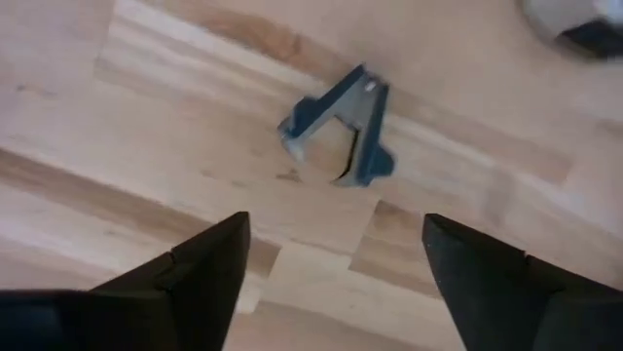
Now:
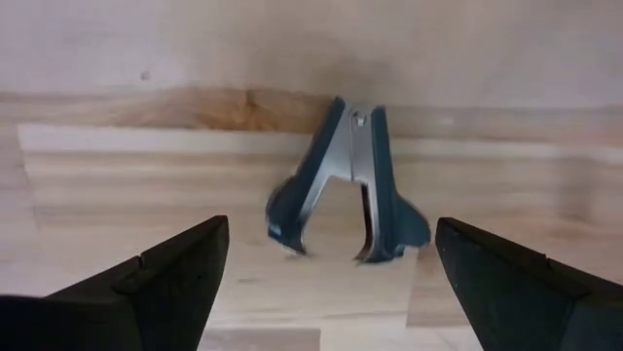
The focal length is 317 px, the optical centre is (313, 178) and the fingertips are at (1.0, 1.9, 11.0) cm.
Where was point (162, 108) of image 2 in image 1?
[235, 25]
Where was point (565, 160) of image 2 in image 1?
[494, 171]
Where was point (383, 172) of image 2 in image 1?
[373, 127]
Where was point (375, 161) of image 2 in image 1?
[370, 118]
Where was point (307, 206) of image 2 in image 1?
[309, 130]
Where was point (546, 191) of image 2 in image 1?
[477, 190]
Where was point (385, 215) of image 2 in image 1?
[365, 154]
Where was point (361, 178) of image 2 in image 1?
[357, 124]
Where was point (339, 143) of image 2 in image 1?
[349, 97]
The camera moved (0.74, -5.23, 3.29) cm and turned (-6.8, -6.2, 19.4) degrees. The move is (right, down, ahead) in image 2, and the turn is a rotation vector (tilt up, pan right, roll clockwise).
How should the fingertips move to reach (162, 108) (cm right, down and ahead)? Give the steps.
Same point in image 1: (235, 25)
Lens distortion: small
Corrected for the turn = (235, 25) rotated by (6.8, 6.2, -19.4) degrees = (213, 13)
Disparity in y = 13 - 108 = -95 px
Pixels from centre = 13 - 178 = -165 px
Depth = (focal length * move down - pixels from centre * move ahead) / disparity = (317 * (-5.23) - (-165) * 3.29) / (-95) = (-1657.91 - (-542.85)) / (-95) = -1115.06 / (-95) = 11.7 cm
Right of the camera = (x - centre x) * depth / focal length = (162 - 313) * 11.7 / 317 = -5.6 cm
Down from the camera = (y - centre y) * depth / focal length = (108 - 178) * 11.7 / 317 = -2.6 cm
From the fingertips = (right, down, depth) - fingertips = (-5.6, -2.6, 11.7) - (1.0, 1.9, 11.0) = (-6.6, -4.5, 0.7) cm
Between the fingers? no
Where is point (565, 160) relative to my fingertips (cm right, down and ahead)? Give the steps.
Same point in image 1: (494, 171)
Lens distortion: small
Corrected for the turn = (494, 171) rotated by (6.8, 6.2, -19.4) degrees = (526, 60)
Disparity in y = 60 - 160 = -100 px
Pixels from centre = 60 - 178 = -118 px
Depth = (focal length * move down - pixels from centre * move ahead) / disparity = (317 * (-5.23) - (-118) * 3.29) / (-100) = (-1657.91 - (-388.22)) / (-100) = -1269.69 / (-100) = 12.7 cm
Right of the camera = (x - centre x) * depth / focal length = (565 - 313) * 12.7 / 317 = 10.1 cm
Down from the camera = (y - centre y) * depth / focal length = (160 - 178) * 12.7 / 317 = -0.7 cm
From the fingertips = (right, down, depth) - fingertips = (10.1, -0.7, 12.7) - (1.0, 1.9, 11.0) = (9.1, -2.6, 1.7) cm
Between the fingers? no
